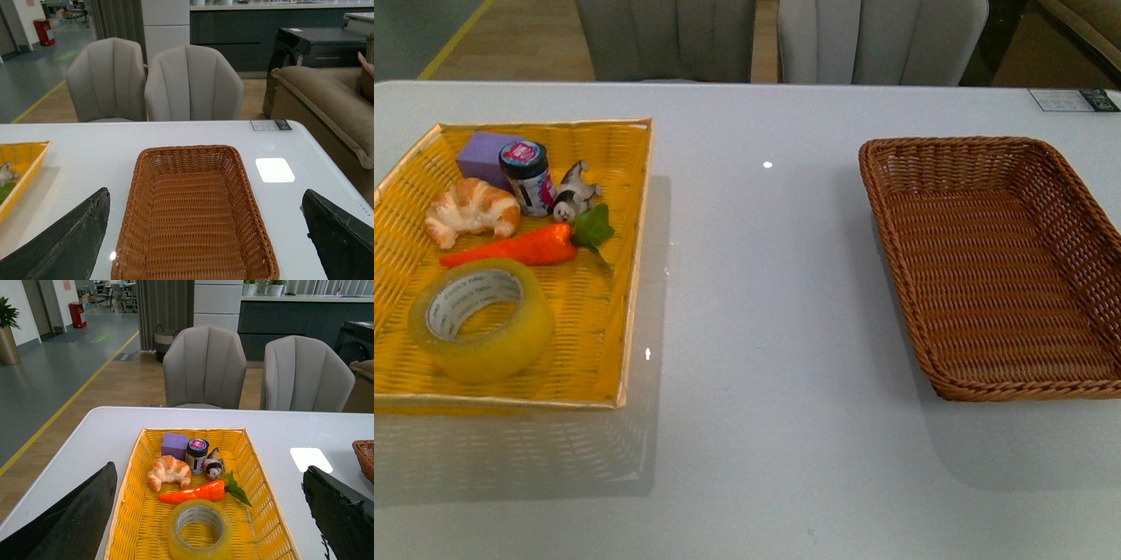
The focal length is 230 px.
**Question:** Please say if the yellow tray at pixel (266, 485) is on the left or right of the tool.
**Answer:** Right.

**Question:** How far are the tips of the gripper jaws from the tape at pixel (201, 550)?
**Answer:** 12.0 in.

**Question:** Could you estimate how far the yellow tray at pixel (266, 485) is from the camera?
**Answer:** 17.8 in.

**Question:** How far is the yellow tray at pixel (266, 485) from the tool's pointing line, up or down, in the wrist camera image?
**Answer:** Down by 10.3 in.

